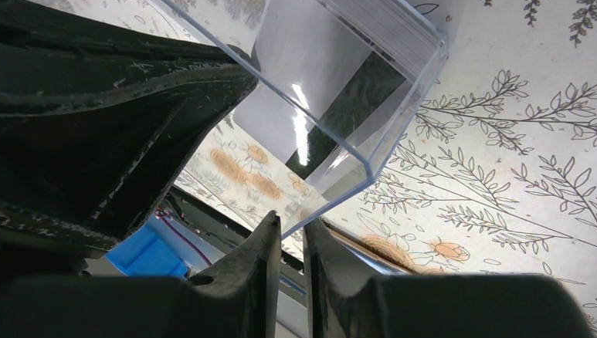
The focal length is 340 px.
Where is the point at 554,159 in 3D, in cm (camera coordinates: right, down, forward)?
(9.1, -0.3, 11.9)

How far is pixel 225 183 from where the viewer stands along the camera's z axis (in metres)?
0.320

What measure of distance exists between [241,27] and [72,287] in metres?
0.150

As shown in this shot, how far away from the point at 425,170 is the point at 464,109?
42 mm

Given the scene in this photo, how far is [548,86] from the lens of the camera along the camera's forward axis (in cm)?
10.4

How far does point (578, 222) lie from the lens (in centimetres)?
13.1

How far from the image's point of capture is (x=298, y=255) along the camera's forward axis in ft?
1.130

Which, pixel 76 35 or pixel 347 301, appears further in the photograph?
pixel 76 35

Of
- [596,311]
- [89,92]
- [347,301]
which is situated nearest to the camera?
[347,301]

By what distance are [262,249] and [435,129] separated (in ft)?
0.292

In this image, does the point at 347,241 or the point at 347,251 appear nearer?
the point at 347,251

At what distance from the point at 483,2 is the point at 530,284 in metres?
0.093

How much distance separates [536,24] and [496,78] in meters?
0.019

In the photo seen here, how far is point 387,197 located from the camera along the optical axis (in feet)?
0.627

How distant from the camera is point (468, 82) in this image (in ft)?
0.385

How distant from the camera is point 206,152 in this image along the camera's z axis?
29.4cm

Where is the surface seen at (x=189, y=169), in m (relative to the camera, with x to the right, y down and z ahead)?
(-0.115, 0.001, 0.350)

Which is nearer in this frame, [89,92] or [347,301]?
[347,301]

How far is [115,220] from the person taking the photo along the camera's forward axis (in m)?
0.111

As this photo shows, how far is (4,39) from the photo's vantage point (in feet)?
0.230

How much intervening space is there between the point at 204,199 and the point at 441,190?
0.301 m

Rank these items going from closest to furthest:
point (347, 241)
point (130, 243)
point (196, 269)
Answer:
1. point (347, 241)
2. point (130, 243)
3. point (196, 269)

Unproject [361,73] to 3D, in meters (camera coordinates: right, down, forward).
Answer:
(0.020, -0.030, 0.106)
